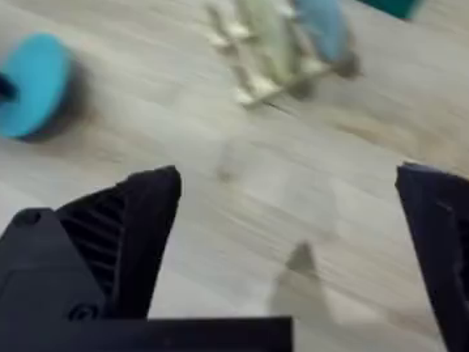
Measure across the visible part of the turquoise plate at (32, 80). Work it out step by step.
Physical size ≈ 11.6 cm
Edge pixels: (22, 137), (43, 32)
Size in the image = sqrt((43 - 22)^2 + (137 - 32)^2) = 107 px
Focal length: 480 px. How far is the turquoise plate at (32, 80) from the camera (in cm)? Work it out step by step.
Distance = focal length * physical size / size in the image = 480 * 11.6 / 107 = 52.0 cm
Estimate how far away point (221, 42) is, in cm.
48.7
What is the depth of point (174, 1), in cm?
52.9
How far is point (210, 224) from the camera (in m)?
0.45
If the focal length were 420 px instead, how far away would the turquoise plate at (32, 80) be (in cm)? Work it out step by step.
Distance = focal length * physical size / size in the image = 420 * 11.6 / 107 = 45.5 cm
